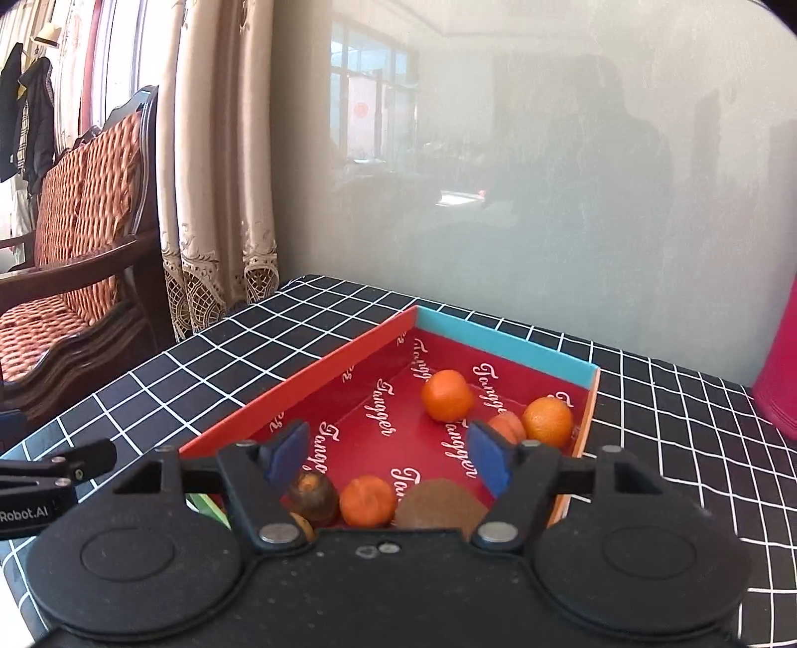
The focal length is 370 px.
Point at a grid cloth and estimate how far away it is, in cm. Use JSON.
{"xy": [696, 426], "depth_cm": 26.2}
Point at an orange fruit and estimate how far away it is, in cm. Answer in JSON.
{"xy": [447, 397], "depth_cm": 26.1}
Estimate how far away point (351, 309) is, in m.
0.456
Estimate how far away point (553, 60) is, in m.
0.322
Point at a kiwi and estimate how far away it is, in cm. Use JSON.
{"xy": [311, 493], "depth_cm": 18.3}
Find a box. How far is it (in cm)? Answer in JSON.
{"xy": [358, 397], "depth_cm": 28.8}
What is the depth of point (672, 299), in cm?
36.4
